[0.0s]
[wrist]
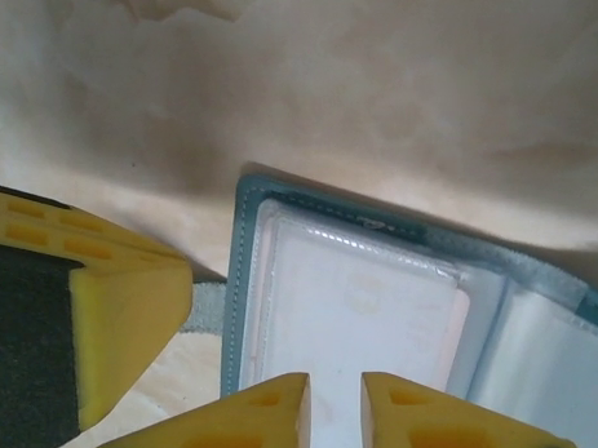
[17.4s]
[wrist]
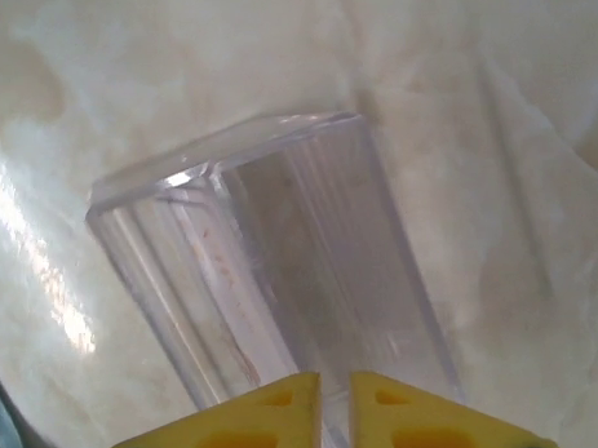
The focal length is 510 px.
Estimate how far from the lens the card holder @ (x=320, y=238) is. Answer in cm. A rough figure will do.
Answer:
17
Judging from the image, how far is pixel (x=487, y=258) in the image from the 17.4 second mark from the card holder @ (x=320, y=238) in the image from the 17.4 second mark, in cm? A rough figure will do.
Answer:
6
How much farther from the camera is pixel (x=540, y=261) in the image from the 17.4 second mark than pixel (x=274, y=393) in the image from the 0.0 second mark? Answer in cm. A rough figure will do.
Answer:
9
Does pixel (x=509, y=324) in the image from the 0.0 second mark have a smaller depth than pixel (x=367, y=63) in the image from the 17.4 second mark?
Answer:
yes
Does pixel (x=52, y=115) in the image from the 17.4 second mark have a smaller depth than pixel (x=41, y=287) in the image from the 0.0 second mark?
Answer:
no
